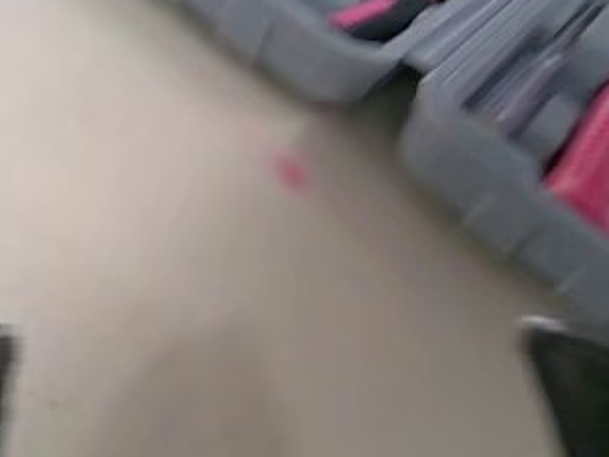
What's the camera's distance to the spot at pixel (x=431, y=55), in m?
Its depth is about 0.212 m.

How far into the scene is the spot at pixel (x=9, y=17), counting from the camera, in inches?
Close to 7.0 in.

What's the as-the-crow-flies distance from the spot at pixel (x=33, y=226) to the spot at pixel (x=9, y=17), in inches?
That's roughly 2.4 in.

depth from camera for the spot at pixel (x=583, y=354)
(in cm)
Estimated at 9.3 cm.

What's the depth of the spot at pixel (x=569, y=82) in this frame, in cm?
It's 25.5 cm away.

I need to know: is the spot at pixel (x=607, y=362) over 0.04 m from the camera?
Yep.

